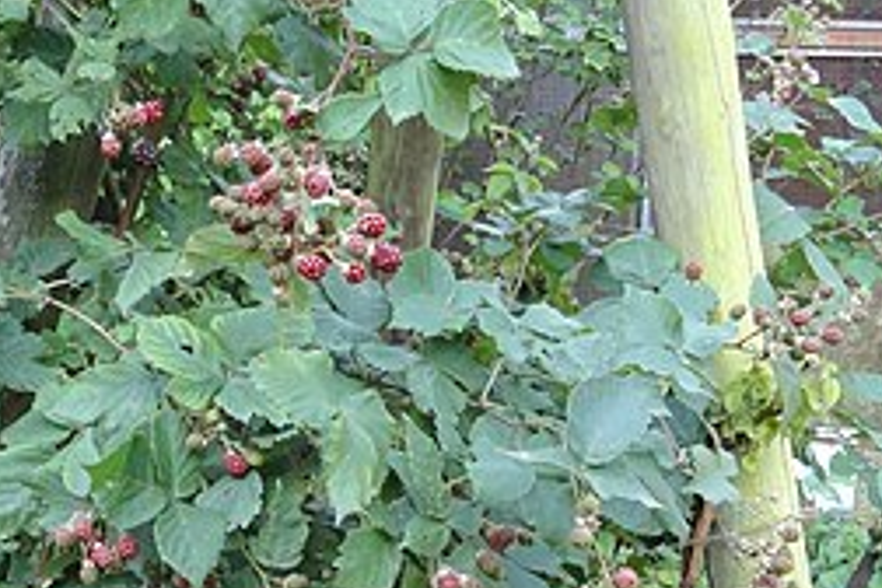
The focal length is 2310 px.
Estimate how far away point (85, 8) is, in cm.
204.6
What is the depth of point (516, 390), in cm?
195.2
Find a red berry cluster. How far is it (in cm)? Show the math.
Location: (302, 215)
Endpoints: (218, 162), (393, 274)
Size in pixels = √((393 - 218)² + (274 - 162)²) = 208 px
Physical size ≈ 16.6 cm
Distance = focal length × physical size / size in pixels = 2310 × 16.6 / 208 = 184.4 cm
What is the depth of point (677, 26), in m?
2.102
